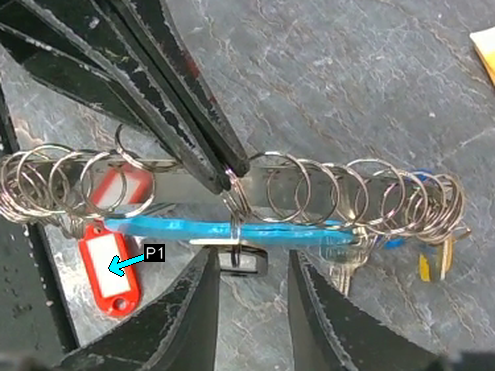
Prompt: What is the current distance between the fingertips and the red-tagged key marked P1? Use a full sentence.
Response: The gap from the gripper tips to the red-tagged key marked P1 is around 0.136m.

